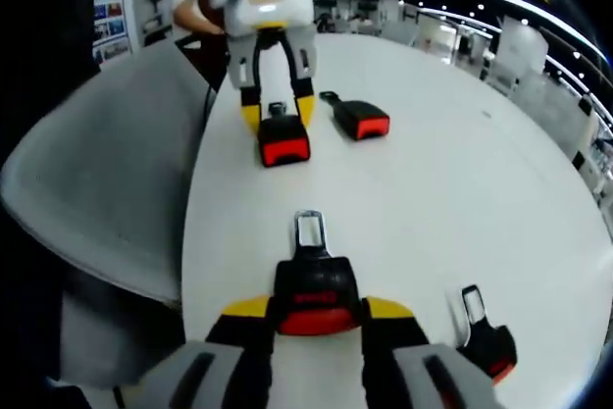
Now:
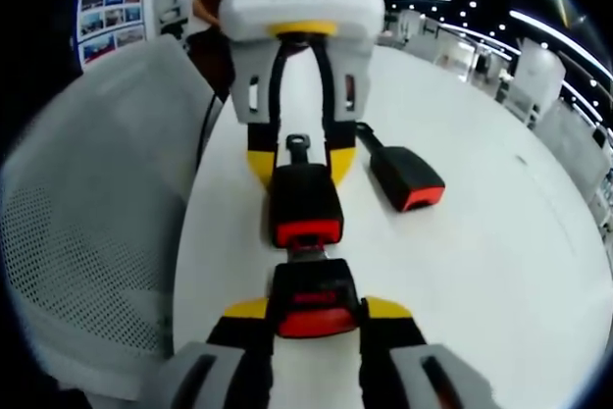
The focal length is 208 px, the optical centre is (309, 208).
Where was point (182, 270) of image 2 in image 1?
[195, 193]
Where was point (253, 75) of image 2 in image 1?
[242, 57]
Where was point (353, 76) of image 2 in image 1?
[305, 50]
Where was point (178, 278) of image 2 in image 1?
[191, 198]
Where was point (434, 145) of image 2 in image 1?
[393, 102]
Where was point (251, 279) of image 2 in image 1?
[246, 187]
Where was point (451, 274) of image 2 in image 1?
[404, 177]
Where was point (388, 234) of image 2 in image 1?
[347, 153]
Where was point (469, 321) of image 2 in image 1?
[429, 211]
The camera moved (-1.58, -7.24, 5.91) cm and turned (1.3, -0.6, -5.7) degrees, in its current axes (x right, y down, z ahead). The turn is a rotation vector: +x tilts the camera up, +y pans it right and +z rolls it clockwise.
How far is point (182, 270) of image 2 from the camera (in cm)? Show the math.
Same point in image 1: (195, 193)
Lens distortion: too large to triangulate
Depth by eye ≈ 13.8 cm
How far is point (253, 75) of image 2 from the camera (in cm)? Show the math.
Same point in image 1: (242, 57)
Lens distortion: too large to triangulate
Depth by eye ≈ 10.9 cm
